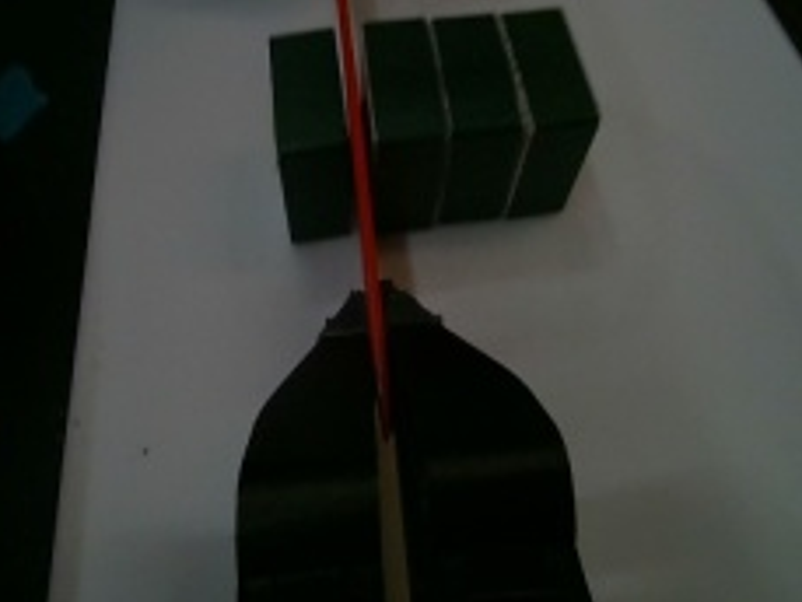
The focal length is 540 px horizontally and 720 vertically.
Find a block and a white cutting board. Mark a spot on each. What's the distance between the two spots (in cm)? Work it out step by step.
Block: at (309, 113), depth ~ 14.9 cm
White cutting board: at (660, 320), depth ~ 16.1 cm
Offset in the image plane ~ 11.3 cm
Depth offset = 16.1 - 14.9 = 1.2 cm
Total distance = sqrt(offset in the image plane**2 + depth offset**2) = sqrt(11.3**2 + 1.2**2) = 11.4 cm
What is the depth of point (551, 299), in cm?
16.4
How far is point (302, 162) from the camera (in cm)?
14.7
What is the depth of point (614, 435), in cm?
14.7
